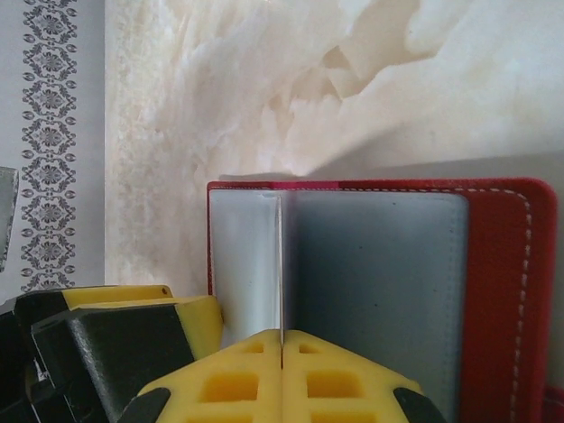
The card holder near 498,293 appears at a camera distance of 70 millimeters.
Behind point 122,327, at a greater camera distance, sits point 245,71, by 50 millimeters.
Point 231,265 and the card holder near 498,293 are 114 millimeters apart.
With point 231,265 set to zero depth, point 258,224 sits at -23 millimeters.
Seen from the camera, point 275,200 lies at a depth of 128 millimeters.
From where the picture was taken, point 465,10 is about 86 millimeters away.
